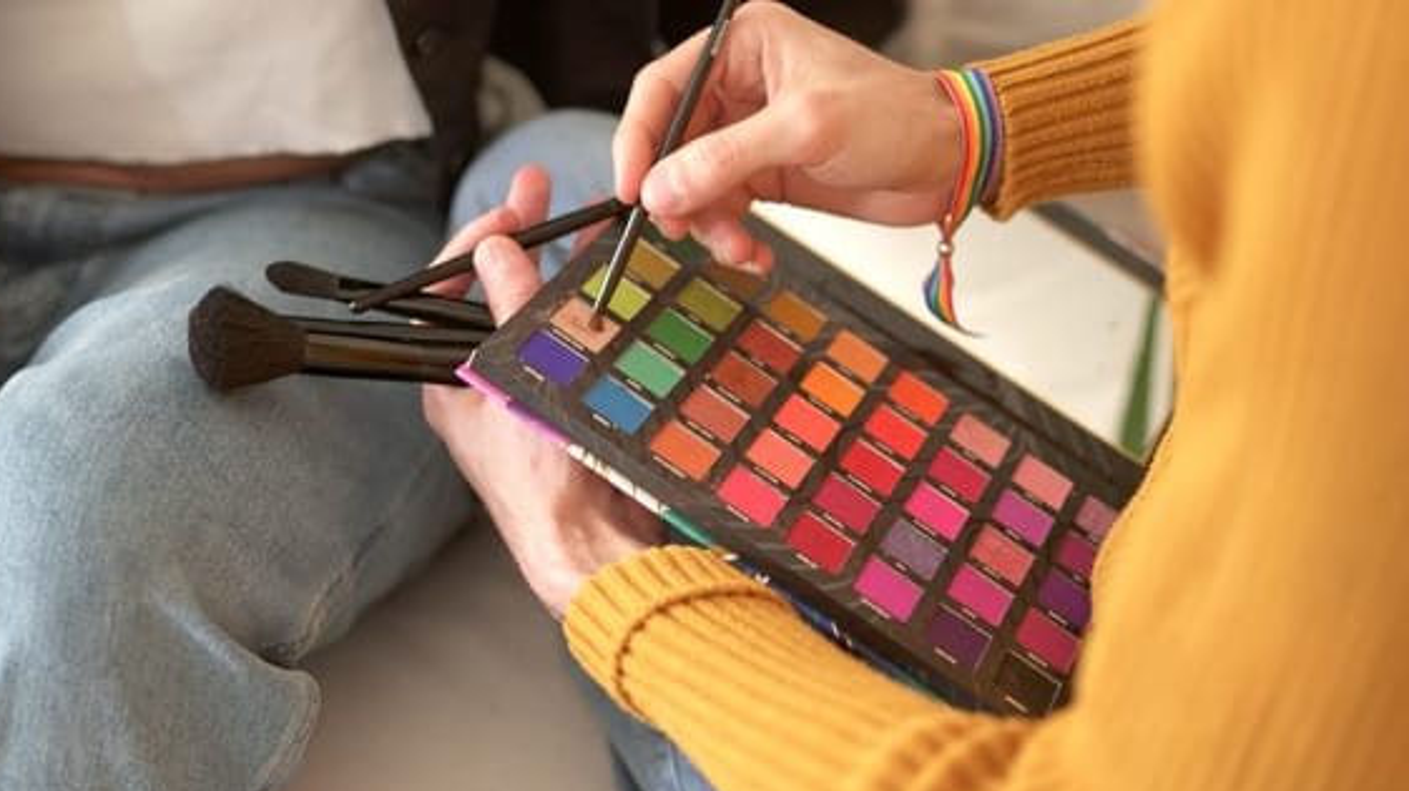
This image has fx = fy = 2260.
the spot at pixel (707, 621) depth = 82.2 centimeters
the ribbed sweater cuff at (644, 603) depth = 83.6 centimeters
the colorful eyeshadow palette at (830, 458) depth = 91.8 centimeters
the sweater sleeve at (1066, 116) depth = 95.5 centimeters
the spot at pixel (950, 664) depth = 87.8 centimeters
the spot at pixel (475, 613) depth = 106.3 centimeters
